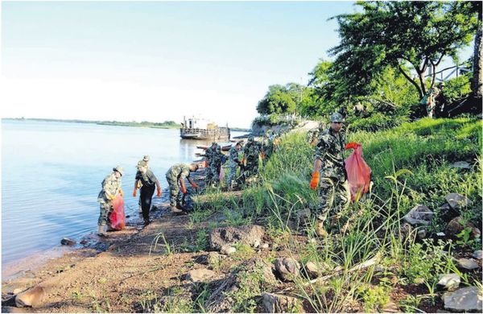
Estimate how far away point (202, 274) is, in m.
3.95
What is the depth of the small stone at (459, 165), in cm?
533.6
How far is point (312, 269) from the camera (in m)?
3.48
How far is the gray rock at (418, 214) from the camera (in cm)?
436.3
